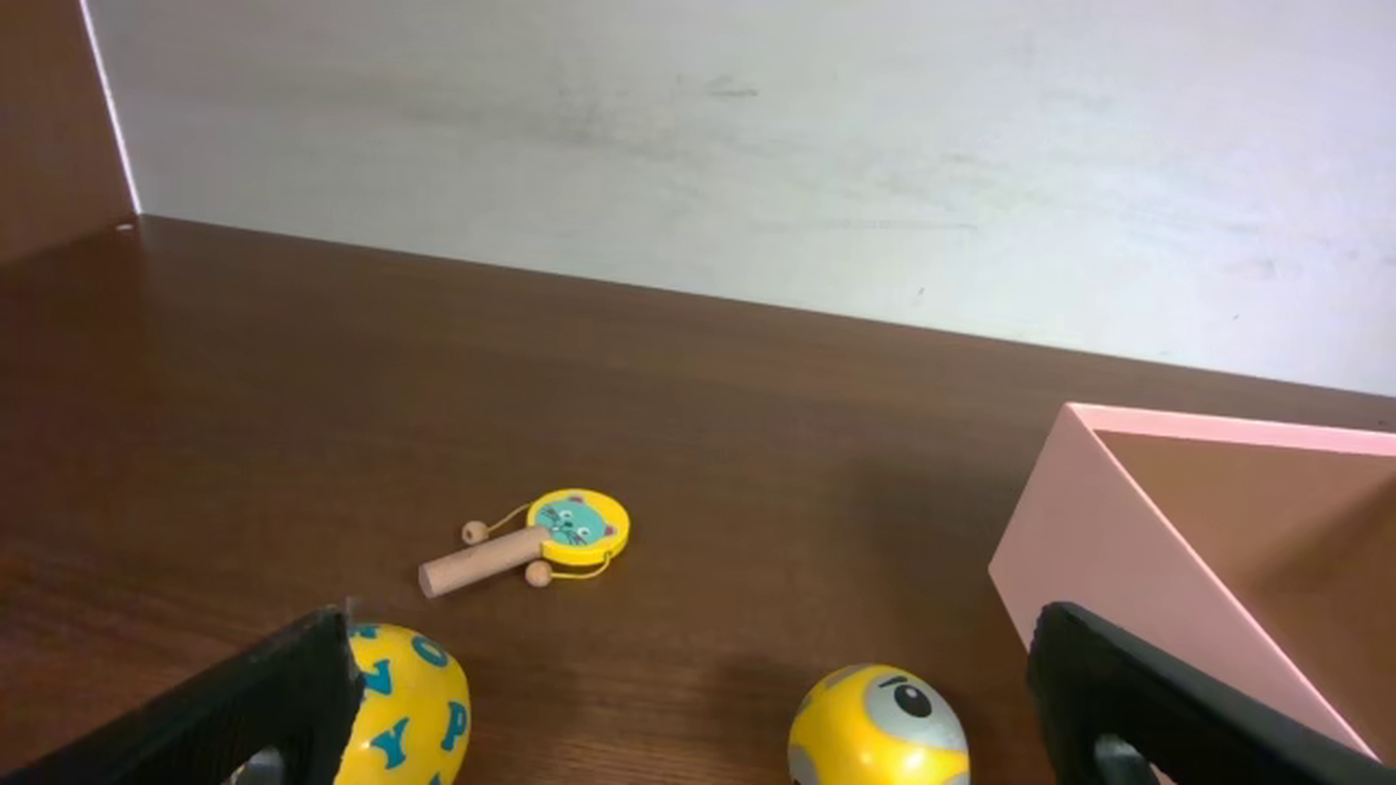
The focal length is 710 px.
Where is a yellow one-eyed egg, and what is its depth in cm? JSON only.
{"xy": [875, 731], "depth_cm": 21.6}
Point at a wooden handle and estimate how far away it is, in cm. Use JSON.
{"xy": [476, 563], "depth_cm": 30.8}
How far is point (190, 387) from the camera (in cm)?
42.0
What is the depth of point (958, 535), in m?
0.389
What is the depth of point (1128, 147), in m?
0.536
